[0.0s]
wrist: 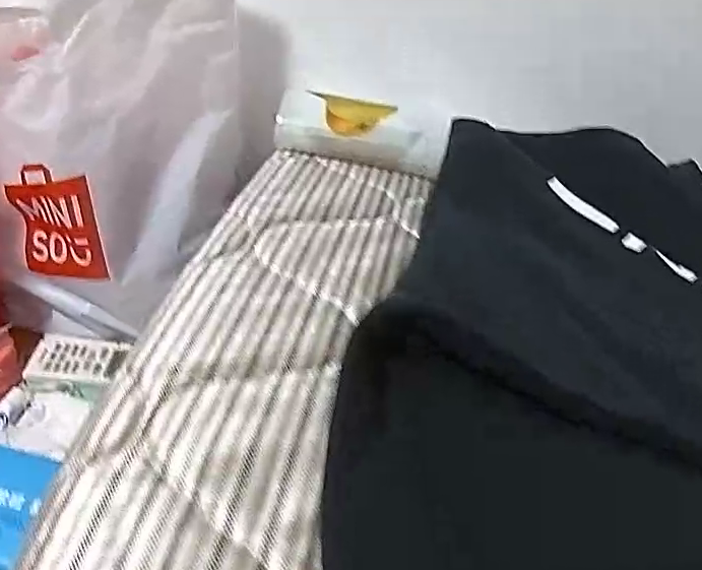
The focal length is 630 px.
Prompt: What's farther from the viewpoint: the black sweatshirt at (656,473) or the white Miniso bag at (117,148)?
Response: the white Miniso bag

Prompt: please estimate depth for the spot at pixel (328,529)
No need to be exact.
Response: 8 inches

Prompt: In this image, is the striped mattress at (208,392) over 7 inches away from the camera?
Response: yes

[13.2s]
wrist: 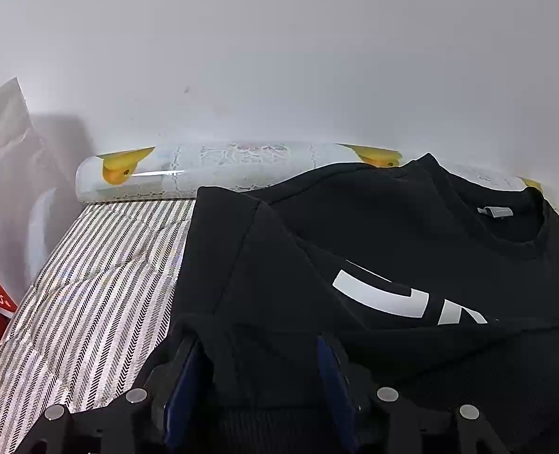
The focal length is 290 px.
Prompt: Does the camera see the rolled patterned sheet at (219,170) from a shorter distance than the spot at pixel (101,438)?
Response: no

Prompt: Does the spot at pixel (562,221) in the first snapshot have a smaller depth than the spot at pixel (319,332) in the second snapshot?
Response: no

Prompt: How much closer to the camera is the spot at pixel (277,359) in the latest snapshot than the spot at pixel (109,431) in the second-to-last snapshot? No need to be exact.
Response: 5 inches

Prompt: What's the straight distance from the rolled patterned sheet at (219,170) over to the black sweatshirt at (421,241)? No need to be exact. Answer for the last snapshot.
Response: 7 inches

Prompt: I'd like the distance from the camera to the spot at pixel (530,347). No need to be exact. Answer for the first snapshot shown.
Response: 12 inches

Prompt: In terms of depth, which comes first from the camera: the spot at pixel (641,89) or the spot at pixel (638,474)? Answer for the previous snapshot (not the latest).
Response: the spot at pixel (638,474)

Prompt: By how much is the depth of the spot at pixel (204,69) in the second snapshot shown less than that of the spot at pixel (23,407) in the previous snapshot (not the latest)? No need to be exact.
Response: 7 inches

